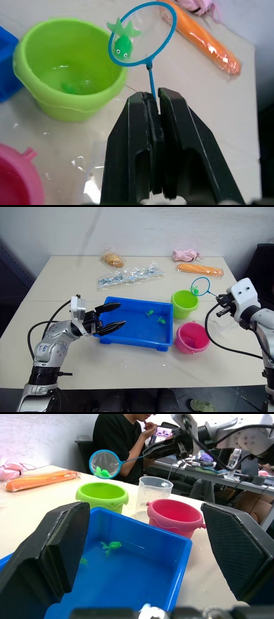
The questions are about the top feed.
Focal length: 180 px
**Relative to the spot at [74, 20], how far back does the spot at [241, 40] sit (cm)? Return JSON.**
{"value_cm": 40.1}

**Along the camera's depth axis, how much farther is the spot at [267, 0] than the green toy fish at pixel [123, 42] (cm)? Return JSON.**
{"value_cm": 34.1}

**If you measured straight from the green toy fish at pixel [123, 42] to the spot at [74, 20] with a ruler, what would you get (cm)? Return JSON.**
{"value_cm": 8.0}

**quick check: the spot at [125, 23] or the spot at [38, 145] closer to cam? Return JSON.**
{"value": "spot at [125, 23]"}

